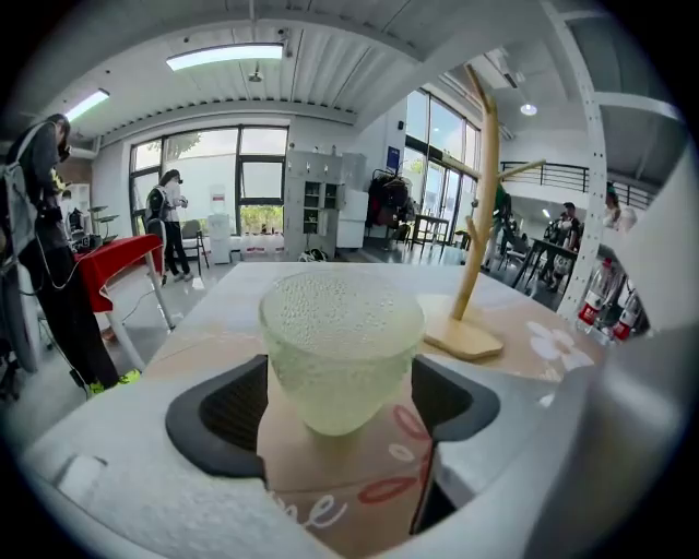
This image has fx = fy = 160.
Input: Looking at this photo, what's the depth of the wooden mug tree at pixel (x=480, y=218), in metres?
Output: 0.177 metres
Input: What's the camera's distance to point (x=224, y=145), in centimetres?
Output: 217.3 centimetres
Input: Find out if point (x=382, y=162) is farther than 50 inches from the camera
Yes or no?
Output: yes
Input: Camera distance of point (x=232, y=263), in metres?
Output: 2.484 metres
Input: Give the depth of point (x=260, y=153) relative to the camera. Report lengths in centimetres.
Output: 250.6 centimetres
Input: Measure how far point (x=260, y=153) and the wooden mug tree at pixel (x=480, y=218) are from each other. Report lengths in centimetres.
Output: 378.5 centimetres
